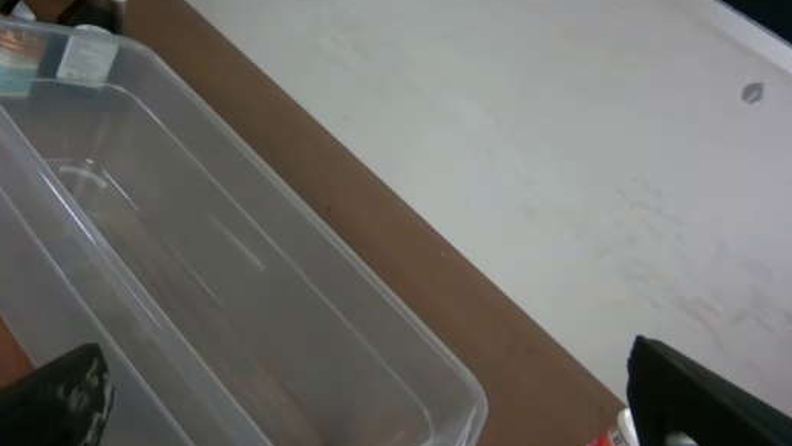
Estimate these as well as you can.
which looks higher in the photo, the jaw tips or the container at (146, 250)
The container at (146, 250).
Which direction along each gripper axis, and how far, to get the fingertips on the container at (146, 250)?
Left: 5.5 in / down: 4.1 in / forward: 8.4 in.
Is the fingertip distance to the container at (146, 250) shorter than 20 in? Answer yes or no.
Yes.
